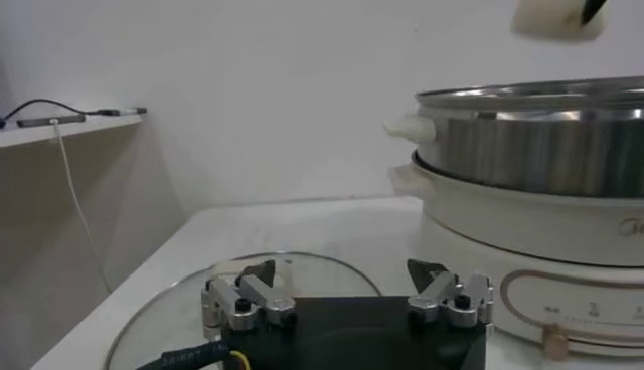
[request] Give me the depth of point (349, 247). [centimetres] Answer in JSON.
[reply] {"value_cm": 50.5}
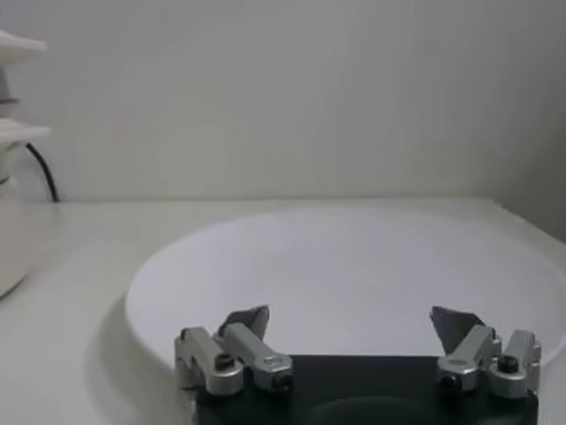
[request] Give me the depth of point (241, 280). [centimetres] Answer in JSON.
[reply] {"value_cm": 37.3}
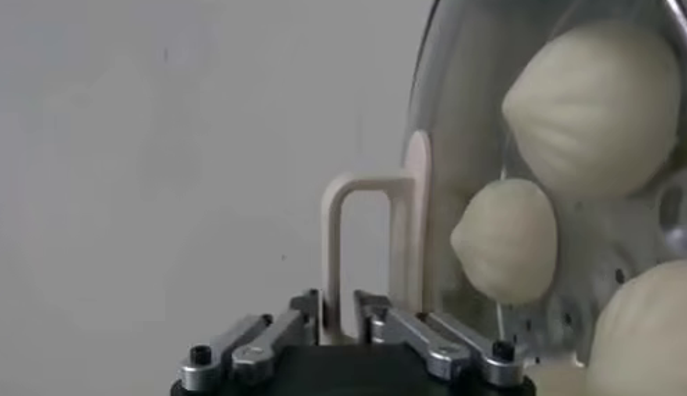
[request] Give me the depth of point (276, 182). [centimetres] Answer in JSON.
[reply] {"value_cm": 50.8}
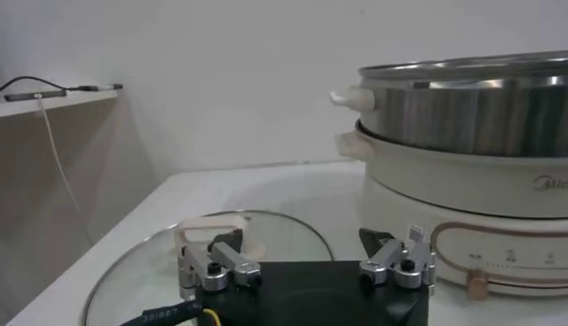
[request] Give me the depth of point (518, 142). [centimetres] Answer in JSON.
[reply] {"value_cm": 22.9}
